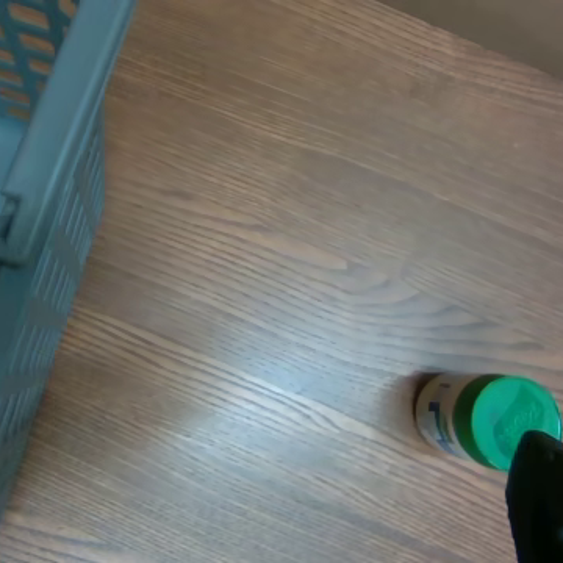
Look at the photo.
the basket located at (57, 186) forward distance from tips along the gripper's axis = 7.6 cm
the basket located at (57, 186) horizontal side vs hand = Left
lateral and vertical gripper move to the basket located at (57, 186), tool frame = Left by 4.3 cm and up by 3.2 cm
